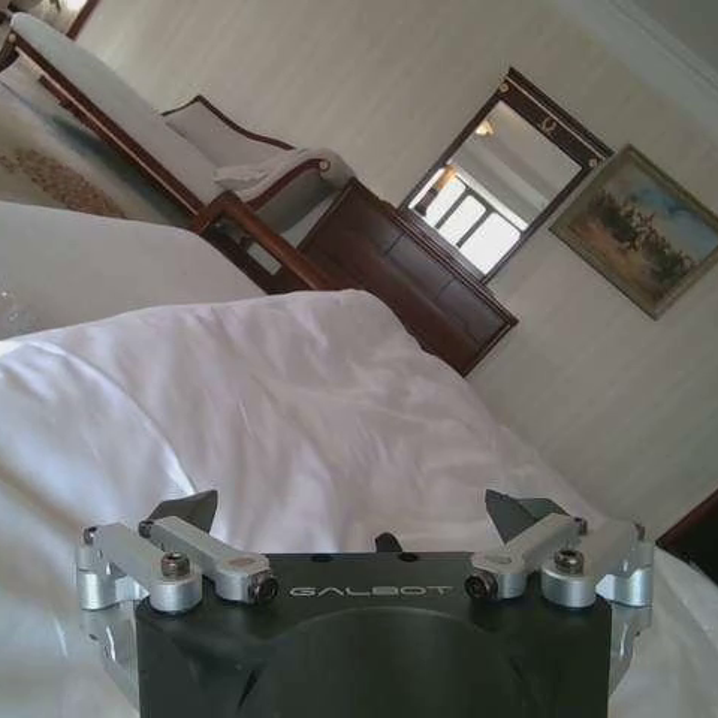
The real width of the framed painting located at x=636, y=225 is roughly 3 feet.
